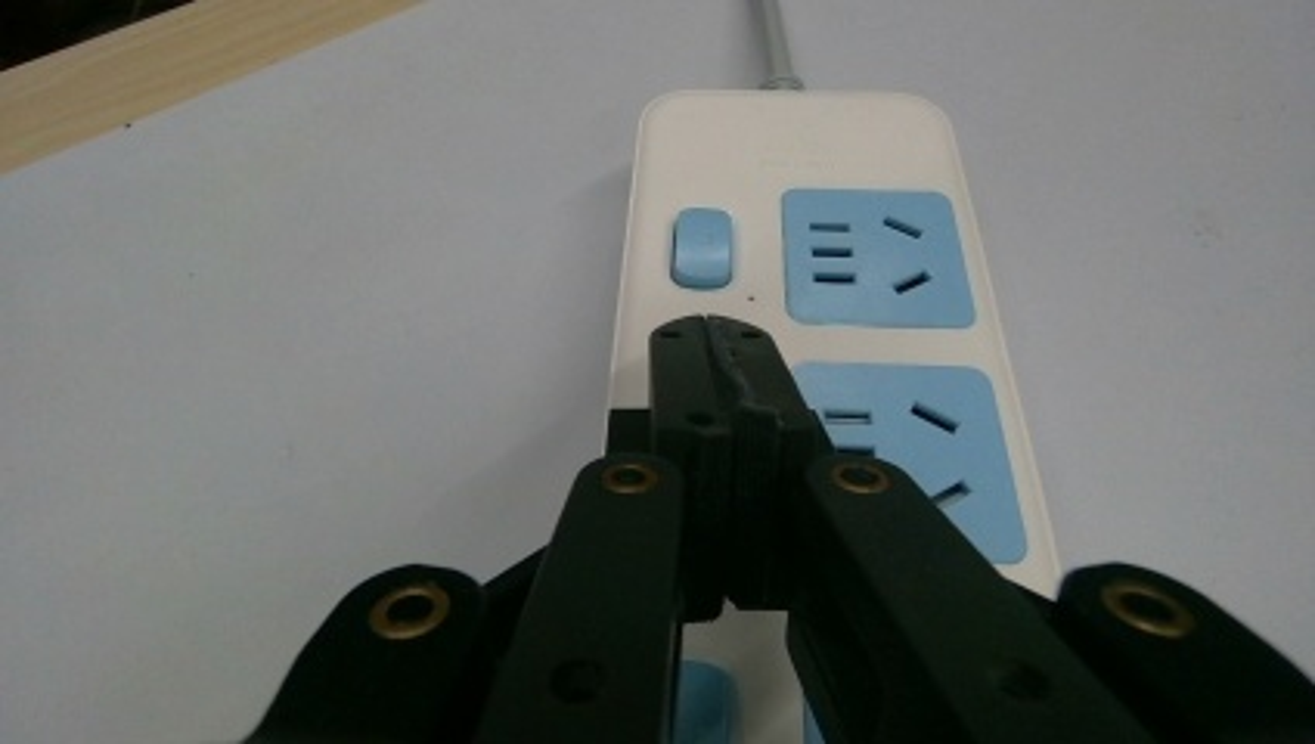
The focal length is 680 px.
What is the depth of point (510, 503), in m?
0.138
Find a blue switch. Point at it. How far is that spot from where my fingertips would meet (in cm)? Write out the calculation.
Where the fingertips would meet: at (718, 384), depth ≈ 11.2 cm
Blue switch: at (699, 246), depth ≈ 13.0 cm
Ahead = object depth − fingertip depth = 13.0 − 11.2 = 1.8 cm
Right of the fingertips ≈ -0.2 cm
Down from the fingertips ≈ -2.6 cm
Straight-line distance = √(ahead² + right² + down²) = √(1.8² + (-0.2)² + (-2.6)²) = 3.2 cm
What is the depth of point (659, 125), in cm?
15.2
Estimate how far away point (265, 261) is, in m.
0.174
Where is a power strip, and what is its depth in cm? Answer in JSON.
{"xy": [866, 153], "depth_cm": 14.5}
